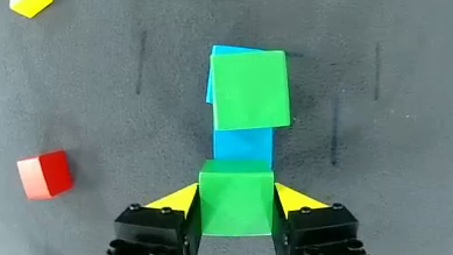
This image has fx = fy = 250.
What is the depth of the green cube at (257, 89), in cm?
9.3
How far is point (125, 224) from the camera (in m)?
0.062
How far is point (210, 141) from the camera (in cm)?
14.8
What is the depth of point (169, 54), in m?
0.150
